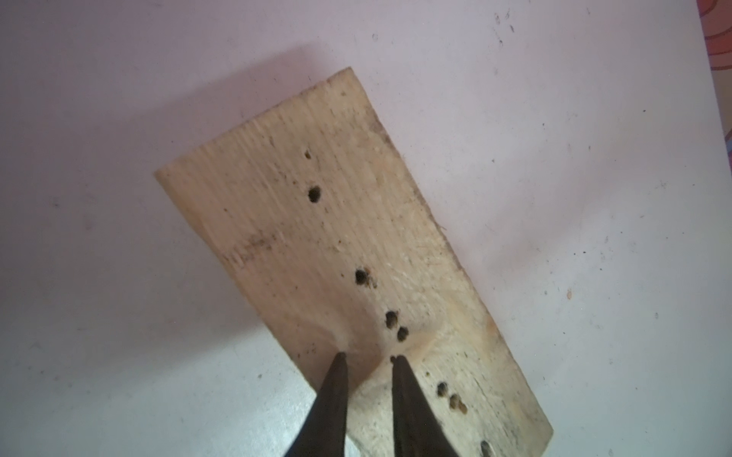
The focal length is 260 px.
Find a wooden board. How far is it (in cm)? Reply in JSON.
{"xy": [291, 246], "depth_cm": 9.5}
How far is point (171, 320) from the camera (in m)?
0.113
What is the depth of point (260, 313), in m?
0.091
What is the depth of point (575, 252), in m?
0.202
